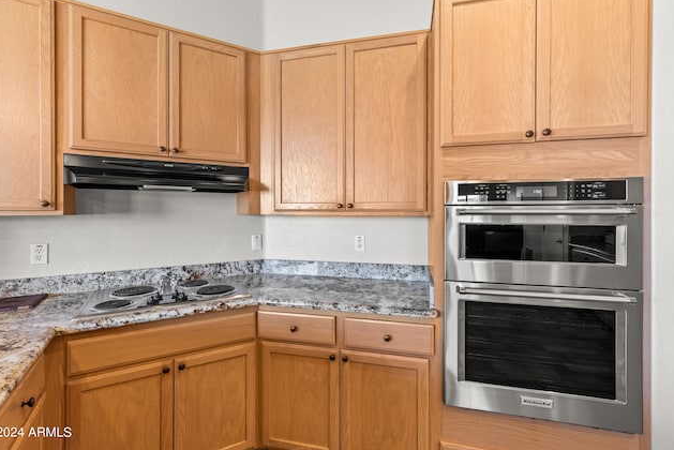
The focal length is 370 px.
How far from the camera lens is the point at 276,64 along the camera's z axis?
8.04 ft

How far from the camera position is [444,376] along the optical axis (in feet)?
5.83

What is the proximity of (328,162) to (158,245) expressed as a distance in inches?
48.2

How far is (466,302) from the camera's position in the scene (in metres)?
1.76

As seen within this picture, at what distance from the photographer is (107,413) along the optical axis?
1652mm

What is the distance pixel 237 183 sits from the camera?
2.30 metres

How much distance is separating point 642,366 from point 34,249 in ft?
9.86

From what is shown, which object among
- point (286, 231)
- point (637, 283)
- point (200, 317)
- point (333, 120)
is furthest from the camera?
point (286, 231)

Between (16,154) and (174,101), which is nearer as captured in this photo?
(16,154)

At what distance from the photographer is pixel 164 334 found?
1.78 meters

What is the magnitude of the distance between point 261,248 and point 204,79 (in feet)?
4.01

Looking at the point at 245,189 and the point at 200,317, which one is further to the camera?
the point at 245,189

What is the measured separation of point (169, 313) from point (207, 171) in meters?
0.84

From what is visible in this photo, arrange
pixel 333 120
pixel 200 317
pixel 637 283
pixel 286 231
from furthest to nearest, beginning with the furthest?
pixel 286 231
pixel 333 120
pixel 200 317
pixel 637 283

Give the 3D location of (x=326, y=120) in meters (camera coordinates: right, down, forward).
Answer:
(-0.07, -0.66, 2.36)

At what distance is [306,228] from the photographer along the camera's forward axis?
2.77 m

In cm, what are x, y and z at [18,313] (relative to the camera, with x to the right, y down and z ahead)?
(-145, 40, 171)

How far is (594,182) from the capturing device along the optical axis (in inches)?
63.1

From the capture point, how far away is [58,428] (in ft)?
5.04

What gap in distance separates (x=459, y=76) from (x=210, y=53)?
1487 mm

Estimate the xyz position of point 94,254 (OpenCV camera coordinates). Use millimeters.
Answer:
(-1433, 174, 2215)

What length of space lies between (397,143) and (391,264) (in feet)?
2.73

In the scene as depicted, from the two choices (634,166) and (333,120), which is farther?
(333,120)
